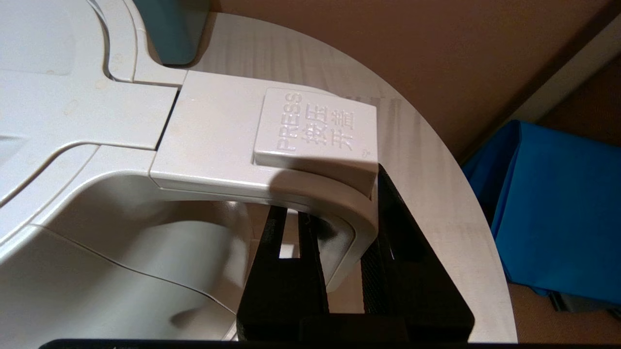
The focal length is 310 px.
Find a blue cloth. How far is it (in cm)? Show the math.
Pixel: (542, 172)
Opposite edges: (542, 127), (542, 292)
Apparent size = 292 − 127 = 165 px
Actual size ≈ 23.8 cm
Depth = focal length × actual size / apparent size = 310 × 23.8 / 165 = 44.7 cm
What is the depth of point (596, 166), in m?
0.439
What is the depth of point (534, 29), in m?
0.374
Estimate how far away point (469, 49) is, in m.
0.407
